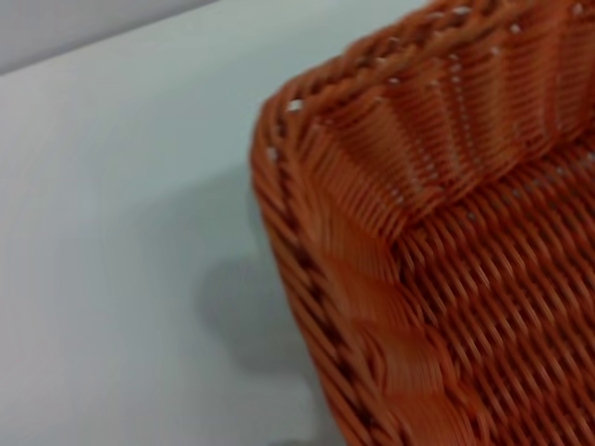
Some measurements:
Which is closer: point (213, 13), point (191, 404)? point (191, 404)
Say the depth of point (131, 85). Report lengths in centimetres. about 34.6 centimetres
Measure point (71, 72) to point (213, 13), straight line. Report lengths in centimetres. about 9.7 centimetres
